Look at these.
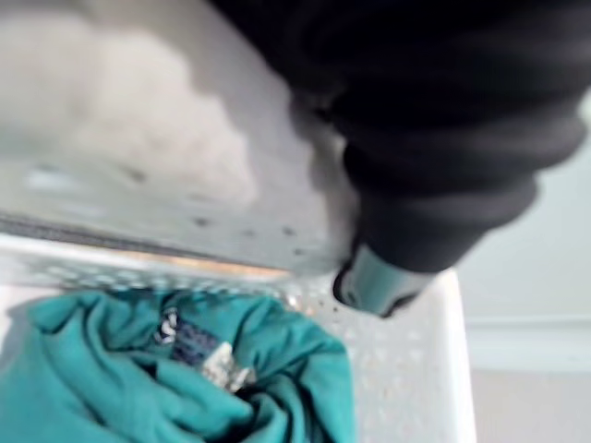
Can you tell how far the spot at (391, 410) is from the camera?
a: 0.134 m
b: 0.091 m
a

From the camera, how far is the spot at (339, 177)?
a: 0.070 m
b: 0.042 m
a

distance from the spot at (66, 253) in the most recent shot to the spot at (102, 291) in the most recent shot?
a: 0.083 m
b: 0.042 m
a

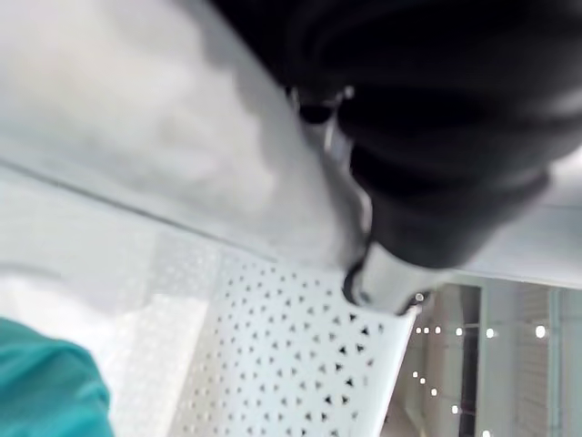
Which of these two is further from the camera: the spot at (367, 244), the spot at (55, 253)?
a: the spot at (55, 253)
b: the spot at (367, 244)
a

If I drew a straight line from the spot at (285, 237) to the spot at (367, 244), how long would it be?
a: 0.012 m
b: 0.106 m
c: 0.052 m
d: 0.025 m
d

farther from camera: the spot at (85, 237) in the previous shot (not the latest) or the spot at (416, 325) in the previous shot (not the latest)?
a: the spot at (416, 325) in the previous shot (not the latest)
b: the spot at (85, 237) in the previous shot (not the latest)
a

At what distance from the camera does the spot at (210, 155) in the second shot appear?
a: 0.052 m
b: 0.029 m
a

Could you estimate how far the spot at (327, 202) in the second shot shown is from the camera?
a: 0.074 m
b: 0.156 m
a

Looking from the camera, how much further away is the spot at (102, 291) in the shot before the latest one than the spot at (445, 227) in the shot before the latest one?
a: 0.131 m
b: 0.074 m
b

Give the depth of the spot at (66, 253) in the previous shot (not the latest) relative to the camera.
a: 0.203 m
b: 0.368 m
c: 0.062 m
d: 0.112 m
c

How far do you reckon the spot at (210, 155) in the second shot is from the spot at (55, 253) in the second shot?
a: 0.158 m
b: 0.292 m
a

